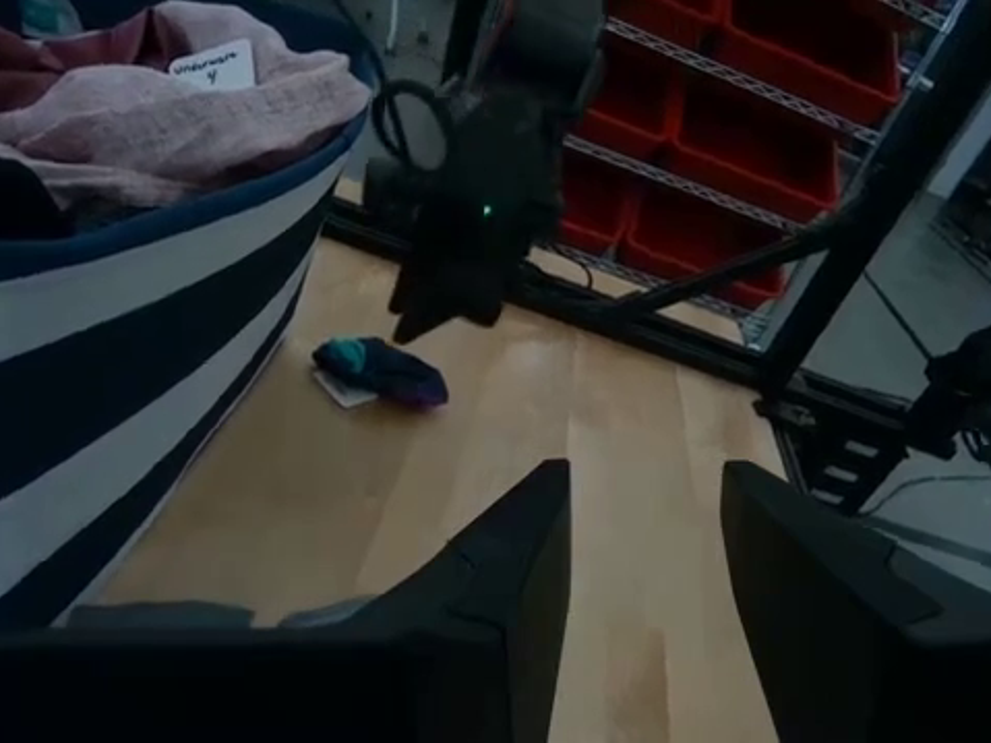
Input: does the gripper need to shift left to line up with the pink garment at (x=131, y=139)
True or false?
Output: True.
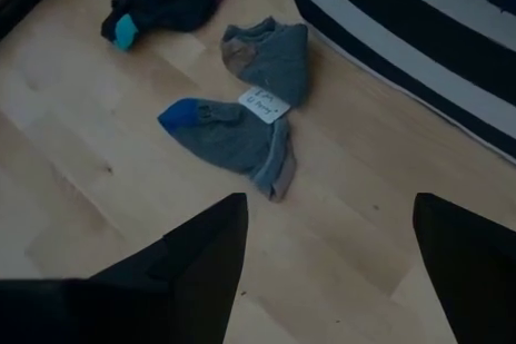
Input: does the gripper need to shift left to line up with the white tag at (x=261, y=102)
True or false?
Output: True.
